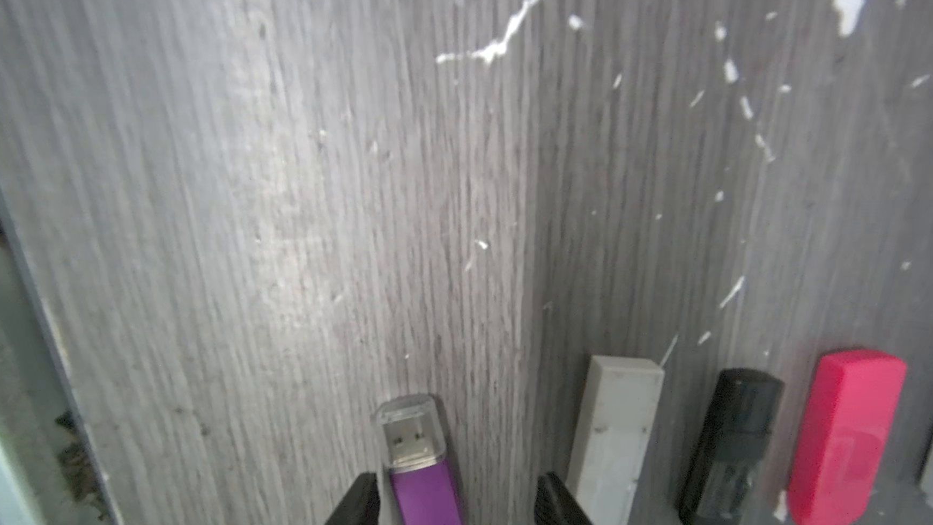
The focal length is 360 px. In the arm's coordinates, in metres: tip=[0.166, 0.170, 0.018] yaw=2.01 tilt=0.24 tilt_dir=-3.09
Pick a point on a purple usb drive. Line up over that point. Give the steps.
Purple usb drive: at (427, 509)
Where the gripper would land: (464, 463)
Gap right in the picture ~ -0.011 m
Gap up in the picture ~ -0.007 m
Picture right, in the arm's axes = (cos(yaw), sin(yaw)) = (cos(2.01), sin(2.01)) = (-0.425, 0.905)
Picture up, in the arm's axes = (-sin(yaw), cos(yaw)) = (-0.905, -0.425)
Move = gap right * picture right + gap up * picture up = -0.011 * (-0.425, 0.905) + (-0.007) * (-0.905, -0.425) = (0.011, -0.007) m
Target = tip + move = (0.166, 0.170) + (0.011, -0.007) = (0.177, 0.163) m
Distance to move = sqrt(0.011**2 + (-0.007)**2) = 0.013 m
Lined up already (within 0.02 m)? 0.013 < 0.02, so yes
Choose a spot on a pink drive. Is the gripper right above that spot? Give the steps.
Pink drive: at (845, 439)
Where the gripper would land: (464, 463)
Gap right in the picture ~ 0.109 m
Gap up in the picture ~ 0.007 m
Picture right, in the arm's axes = (cos(yaw), sin(yaw)) = (cos(2.01), sin(2.01)) = (-0.425, 0.905)
Picture up, in the arm's axes = (-sin(yaw), cos(yaw)) = (-0.905, -0.425)
Move = gap right * picture right + gap up * picture up = 0.109 * (-0.425, 0.905) + 0.007 * (-0.905, -0.425) = (-0.053, 0.096) m
Target = tip + move = (0.166, 0.170) + (-0.053, 0.096) = (0.113, 0.266) m
Distance to move = sqrt((-0.053)**2 + 0.096**2) = 0.110 m
Lined up (within 0.02 m)? 0.110 >= 0.02, so no
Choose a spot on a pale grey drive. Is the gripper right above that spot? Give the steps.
Pale grey drive: at (616, 445)
Where the gripper would land: (464, 463)
Gap right in the picture ~ 0.042 m
Gap up in the picture ~ 0.007 m
Picture right, in the arm's axes = (cos(yaw), sin(yaw)) = (cos(2.01), sin(2.01)) = (-0.425, 0.905)
Picture up, in the arm's axes = (-sin(yaw), cos(yaw)) = (-0.905, -0.425)
Move = gap right * picture right + gap up * picture up = 0.042 * (-0.425, 0.905) + 0.007 * (-0.905, -0.425) = (-0.024, 0.035) m
Target = tip + move = (0.166, 0.170) + (-0.024, 0.035) = (0.142, 0.205) m
Distance to move = sqrt((-0.024)**2 + 0.035**2) = 0.042 m
Lined up (within 0.02 m)? 0.042 >= 0.02, so no
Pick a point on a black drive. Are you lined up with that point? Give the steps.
Black drive: at (729, 449)
Where the gripper would land: (464, 463)
Gap right in the picture ~ 0.075 m
Gap up in the picture ~ 0.005 m
Picture right, in the arm's axes = (cos(yaw), sin(yaw)) = (cos(2.01), sin(2.01)) = (-0.425, 0.905)
Picture up, in the arm's axes = (-sin(yaw), cos(yaw)) = (-0.905, -0.425)
Move = gap right * picture right + gap up * picture up = 0.075 * (-0.425, 0.905) + 0.005 * (-0.905, -0.425) = (-0.036, 0.066) m
Target = tip + move = (0.166, 0.170) + (-0.036, 0.066) = (0.130, 0.236) m
Distance to move = sqrt((-0.036)**2 + 0.066**2) = 0.075 m
Lined up (within 0.02 m)? 0.075 >= 0.02, so no
